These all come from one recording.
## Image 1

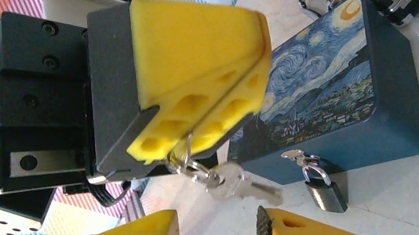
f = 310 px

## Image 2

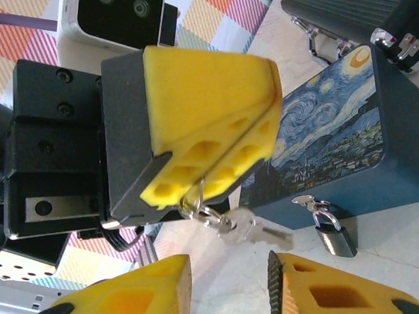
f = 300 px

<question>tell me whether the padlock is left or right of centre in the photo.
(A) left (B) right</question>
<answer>(B) right</answer>
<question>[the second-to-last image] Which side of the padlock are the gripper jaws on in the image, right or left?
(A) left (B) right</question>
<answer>(A) left</answer>
